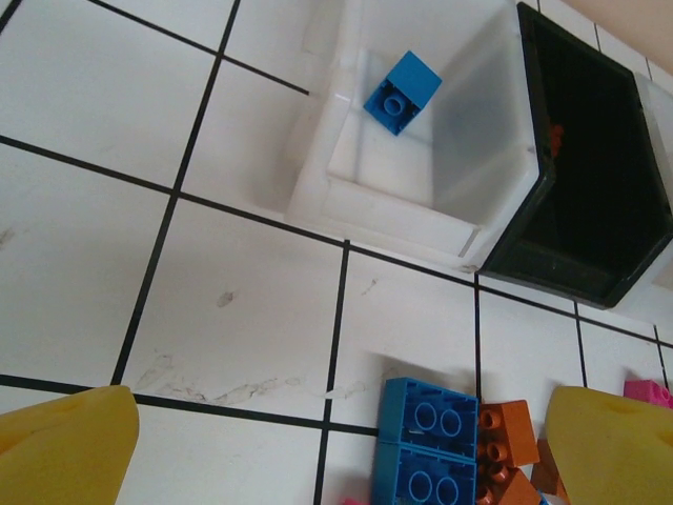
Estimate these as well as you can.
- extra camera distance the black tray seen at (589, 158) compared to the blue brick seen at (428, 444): 117 millimeters
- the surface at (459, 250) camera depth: 238 millimeters
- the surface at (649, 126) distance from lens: 299 millimeters
